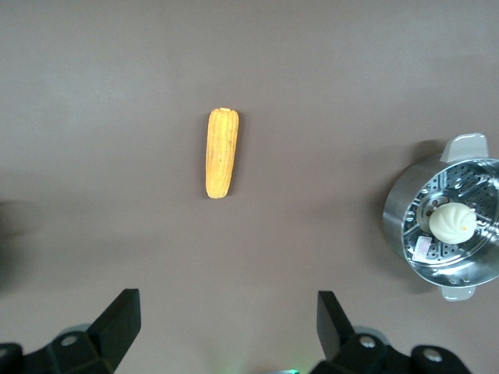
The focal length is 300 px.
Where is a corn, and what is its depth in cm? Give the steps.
Location: (224, 120)
Edges: (216, 198), (224, 108)
Apparent size = √((224 − 216)² + (198 − 108)²) = 90 px
True size ≈ 15.7 cm
Depth = focal length × true size ÷ apparent size = 300 × 15.7 ÷ 90 = 52.3 cm
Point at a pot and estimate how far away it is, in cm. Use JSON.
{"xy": [461, 175], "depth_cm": 55.9}
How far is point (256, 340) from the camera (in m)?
0.655
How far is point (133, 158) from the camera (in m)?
0.549
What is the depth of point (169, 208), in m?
0.574
